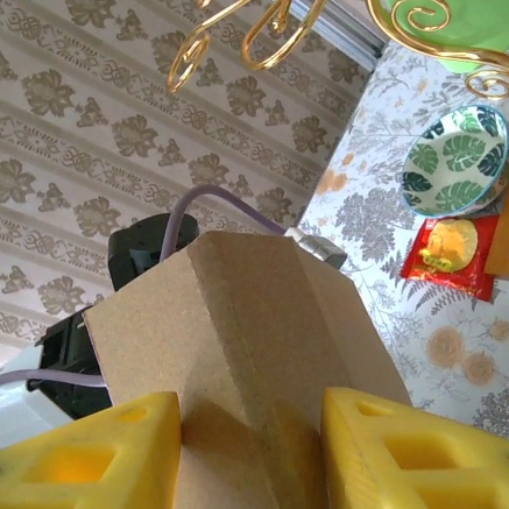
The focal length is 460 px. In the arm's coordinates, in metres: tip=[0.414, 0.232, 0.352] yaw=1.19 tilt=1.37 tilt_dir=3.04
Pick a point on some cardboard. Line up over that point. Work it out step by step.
Cardboard: pixel (244, 324)
Going straight down, the gripper lands at: (251, 410)
Offset right in the picture ≈ 0.009 m
Offset up in the picture ≈ 0.013 m
Picture right, in the arm's axes = (cos(yaw), sin(yaw)) = (cos(1.19), sin(1.19)) = (0.372, 0.928)
Picture up, in the arm's axes = (-sin(yaw), cos(yaw)) = (-0.928, 0.372)
Move = offset right × picture right + offset up × picture up = 0.009 × (0.372, 0.928) + 0.013 × (-0.928, 0.372) = (-0.009, 0.013) m
Target = tip + move = (0.414, 0.232) + (-0.009, 0.013) = (0.405, 0.245) m
Length of the move = √((-0.009)² + 0.013²) = 0.016 m
Lined up to begin with (within 0.02 m)? 0.016 < 0.02, so yes
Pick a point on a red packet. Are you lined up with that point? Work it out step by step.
Red packet: pixel (447, 255)
Going straight down, the gripper lands at: (251, 410)
Offset right in the picture ≈ -0.083 m, after correcting for the viewing angle (in raw pixels, the point is right of the landing spot)
Offset up in the picture ≈ 0.272 m
Picture right, in the arm's axes = (cos(yaw), sin(yaw)) = (cos(1.19), sin(1.19)) = (0.372, 0.928)
Picture up, in the arm's axes = (-sin(yaw), cos(yaw)) = (-0.928, 0.372)
Move = offset right × picture right + offset up × picture up = -0.083 × (0.372, 0.928) + 0.272 × (-0.928, 0.372) = (-0.283, 0.024) m
Target = tip + move = (0.414, 0.232) + (-0.283, 0.024) = (0.131, 0.256) m
Length of the move = √((-0.283)² + 0.024²) = 0.284 m
Lined up (within 0.02 m)? 0.284 ≥ 0.02, so no
